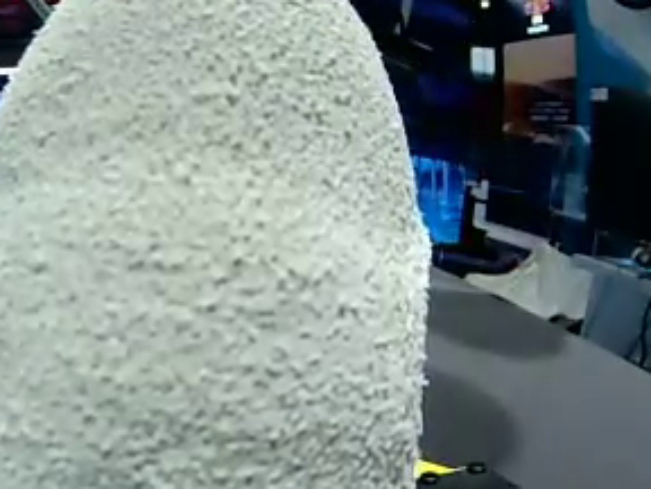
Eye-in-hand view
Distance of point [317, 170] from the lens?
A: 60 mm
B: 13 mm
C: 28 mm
A: 60 mm
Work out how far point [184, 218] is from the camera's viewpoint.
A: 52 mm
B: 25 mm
A: 52 mm
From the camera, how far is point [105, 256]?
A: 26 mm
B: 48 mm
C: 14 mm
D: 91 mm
B: 48 mm
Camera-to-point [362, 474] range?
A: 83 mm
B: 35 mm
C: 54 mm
C: 54 mm
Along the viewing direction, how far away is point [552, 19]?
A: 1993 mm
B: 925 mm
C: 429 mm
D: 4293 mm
D: 4293 mm
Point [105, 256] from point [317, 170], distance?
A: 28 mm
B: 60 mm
A: 28 mm
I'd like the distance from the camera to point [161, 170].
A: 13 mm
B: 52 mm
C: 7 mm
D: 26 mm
B: 52 mm
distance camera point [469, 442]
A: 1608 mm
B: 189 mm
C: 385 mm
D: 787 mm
B: 189 mm
